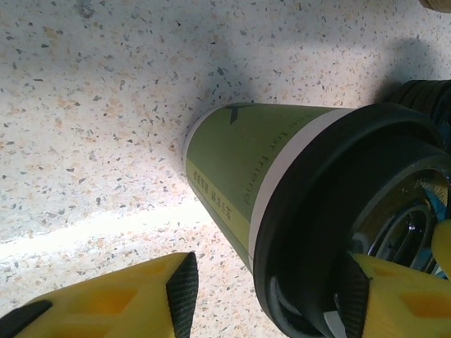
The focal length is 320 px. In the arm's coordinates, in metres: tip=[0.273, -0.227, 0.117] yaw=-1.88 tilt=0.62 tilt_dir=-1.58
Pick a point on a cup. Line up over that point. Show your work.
Cup: pixel (239, 161)
Where the gripper would land: (267, 269)
Error right in the image ≈ 0.009 m (as if seen from straight overhead; perspective puts the point's pixel left of the landing spot)
Error up in the image ≈ 0.023 m
Image right, in the arm's axes = (cos(yaw), sin(yaw)) = (cos(-1.88), sin(-1.88)) = (-0.304, -0.953)
Image up, in the arm's axes = (-sin(yaw), cos(yaw)) = (0.953, -0.304)
Move = error right × image right + error up × image up = 0.009 × (-0.304, -0.953) + 0.023 × (0.953, -0.304) = (0.019, -0.016) m
Target = tip + move = (0.273, -0.227) + (0.019, -0.016) = (0.292, -0.243) m
Length of the move = √(0.019² + (-0.016)²) = 0.025 m
Lined up already (within 0.02 m)? 0.025 ≥ 0.02, so no
